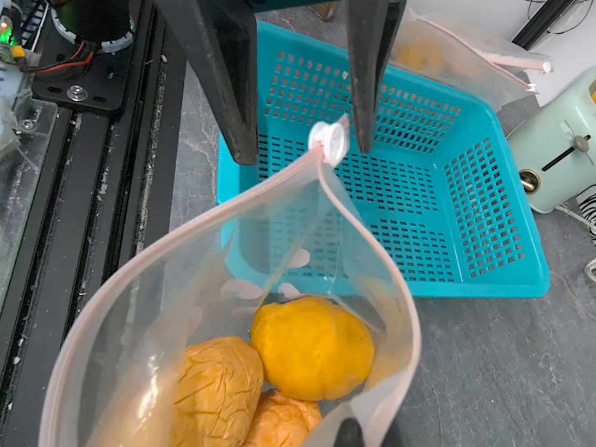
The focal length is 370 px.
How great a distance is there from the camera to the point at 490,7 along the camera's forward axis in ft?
2.35

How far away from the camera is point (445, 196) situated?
1.652 ft

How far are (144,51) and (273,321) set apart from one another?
1.186 ft

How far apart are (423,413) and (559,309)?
0.30 meters

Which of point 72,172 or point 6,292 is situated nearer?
point 6,292

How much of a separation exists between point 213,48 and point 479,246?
0.41 m

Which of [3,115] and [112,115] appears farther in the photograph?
[112,115]

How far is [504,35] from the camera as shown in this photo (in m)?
0.77

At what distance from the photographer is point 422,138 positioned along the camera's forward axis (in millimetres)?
499

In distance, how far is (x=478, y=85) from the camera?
430 mm

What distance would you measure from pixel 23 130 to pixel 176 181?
0.12 m

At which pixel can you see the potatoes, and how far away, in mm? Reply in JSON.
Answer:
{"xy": [311, 348], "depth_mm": 226}

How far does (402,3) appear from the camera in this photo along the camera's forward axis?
0.449 ft

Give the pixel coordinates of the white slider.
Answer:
(329, 141)

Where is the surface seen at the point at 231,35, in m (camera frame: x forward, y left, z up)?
(0.160, 0.025, 0.073)

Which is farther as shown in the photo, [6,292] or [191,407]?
[6,292]

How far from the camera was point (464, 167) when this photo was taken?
483 mm

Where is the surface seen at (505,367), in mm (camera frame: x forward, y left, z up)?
(420, -263, -171)

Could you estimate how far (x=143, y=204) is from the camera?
1.266 feet
